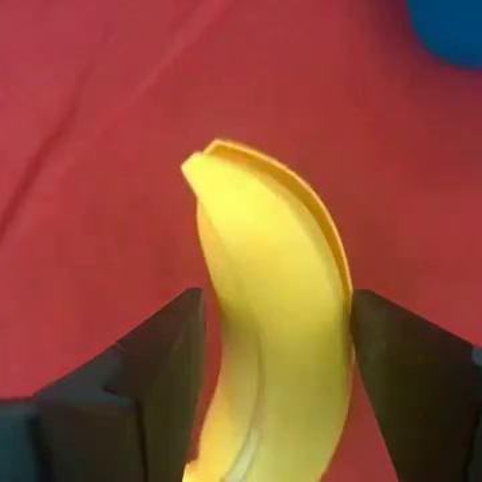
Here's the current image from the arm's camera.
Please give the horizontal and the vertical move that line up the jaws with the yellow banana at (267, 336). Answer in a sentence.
Aiming the tool tip at the yellow banana at (267, 336) without moving forward requires 5 mm to the left and 5 mm down.
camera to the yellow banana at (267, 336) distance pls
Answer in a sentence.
The camera sees the yellow banana at (267, 336) at a depth of 109 mm.
